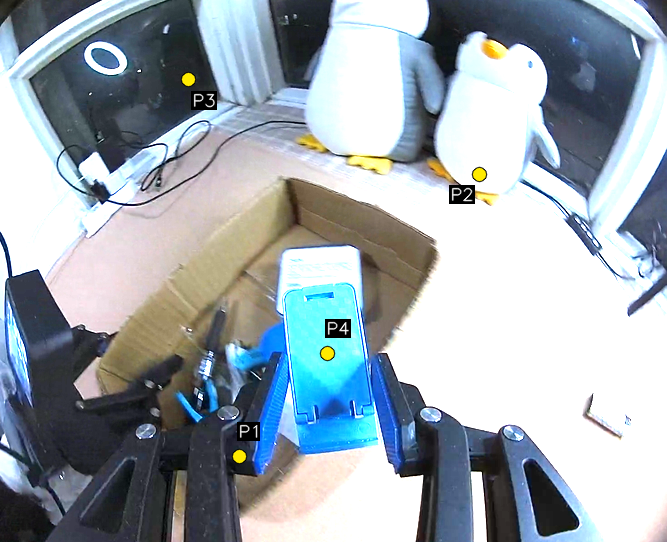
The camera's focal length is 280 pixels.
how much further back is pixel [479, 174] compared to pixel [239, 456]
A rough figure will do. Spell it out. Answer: twenty-three centimetres
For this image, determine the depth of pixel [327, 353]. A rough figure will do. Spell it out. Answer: twelve centimetres
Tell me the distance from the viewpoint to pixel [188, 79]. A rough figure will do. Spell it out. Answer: forty-four centimetres
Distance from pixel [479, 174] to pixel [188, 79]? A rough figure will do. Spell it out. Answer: fifty-nine centimetres
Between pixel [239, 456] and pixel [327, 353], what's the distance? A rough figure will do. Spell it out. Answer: six centimetres
